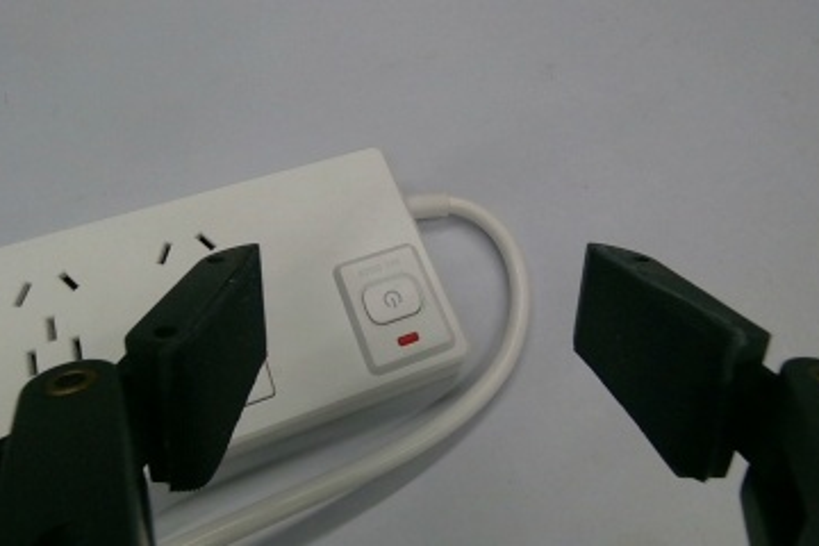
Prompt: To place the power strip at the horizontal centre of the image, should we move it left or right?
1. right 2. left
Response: 1.

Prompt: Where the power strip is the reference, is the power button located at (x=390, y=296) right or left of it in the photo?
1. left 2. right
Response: 2.

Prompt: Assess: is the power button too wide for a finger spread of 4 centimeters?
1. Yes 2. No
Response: 2.

